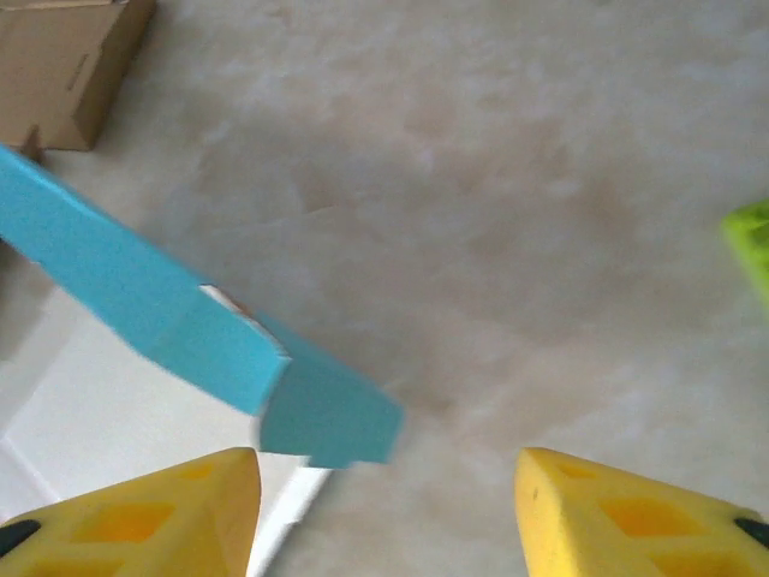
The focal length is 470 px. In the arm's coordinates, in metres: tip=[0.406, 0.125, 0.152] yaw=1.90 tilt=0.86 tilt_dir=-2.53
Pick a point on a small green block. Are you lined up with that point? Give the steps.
Small green block: at (746, 227)
Going straight down, the gripper lands at: (479, 472)
Offset right in the picture: about 0.128 m
Offset up in the picture: about 0.102 m
Picture right, in the arm's axes = (cos(yaw), sin(yaw)) = (cos(1.90), sin(1.90)) = (-0.323, 0.946)
Picture up, in the arm's axes = (-sin(yaw), cos(yaw)) = (-0.946, -0.323)
Move = offset right * picture right + offset up * picture up = 0.128 * (-0.323, 0.946) + 0.102 * (-0.946, -0.323) = (-0.138, 0.088) m
Goal = tip + move = (0.406, 0.125) + (-0.138, 0.088) = (0.268, 0.213) m
Distance to move = sqrt((-0.138)^2 + 0.088^2) = 0.164 m
Lined up (within 0.02 m)? 0.164 >= 0.02, so no
